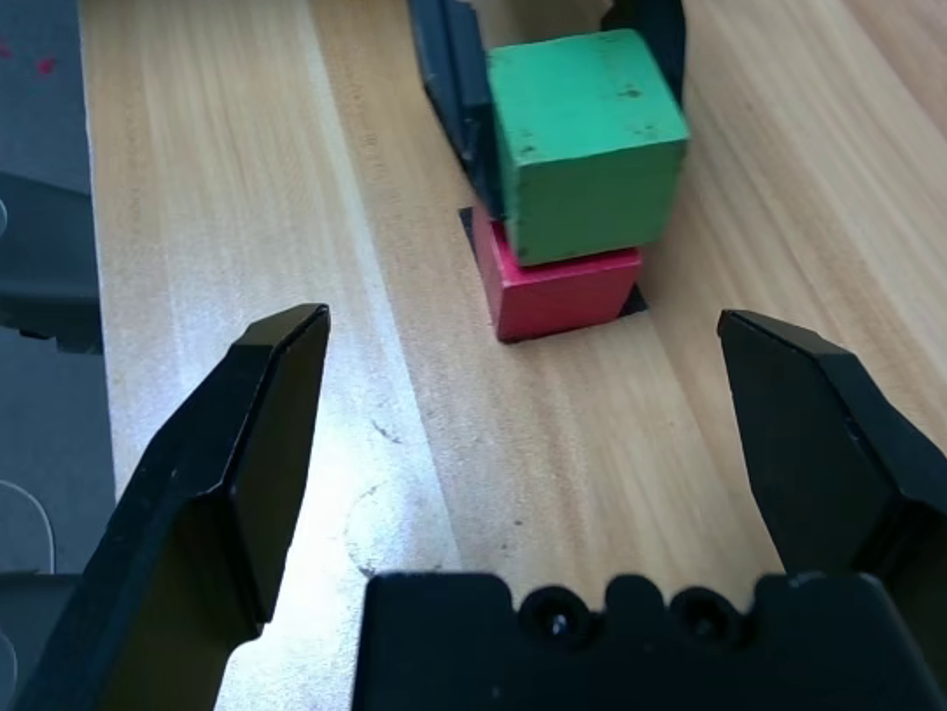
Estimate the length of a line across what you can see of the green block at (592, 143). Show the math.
Real size: about 5.5 cm
Opposite edges: (578, 35), (606, 249)
Apparent size = sqrt((606 - 578)^2 + (249 - 35)^2) = 216 px
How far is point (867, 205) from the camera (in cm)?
25.0
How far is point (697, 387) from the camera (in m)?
0.22
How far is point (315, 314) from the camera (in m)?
0.12
